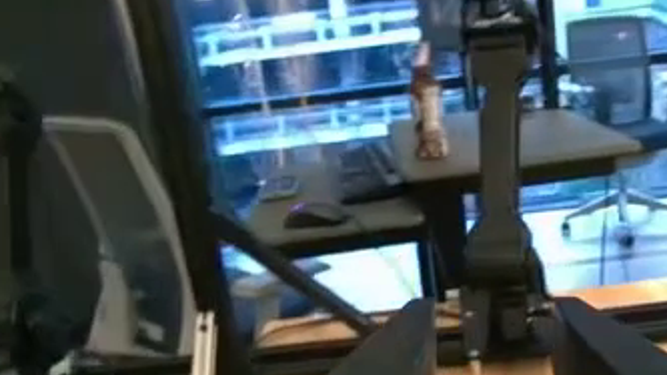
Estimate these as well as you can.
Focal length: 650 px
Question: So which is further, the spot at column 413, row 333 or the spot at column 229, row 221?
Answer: The spot at column 229, row 221

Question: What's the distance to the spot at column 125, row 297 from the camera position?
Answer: ~1.74 meters

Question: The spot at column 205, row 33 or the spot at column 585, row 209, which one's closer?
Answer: The spot at column 585, row 209

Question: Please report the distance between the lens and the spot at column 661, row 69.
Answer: ~3.50 meters

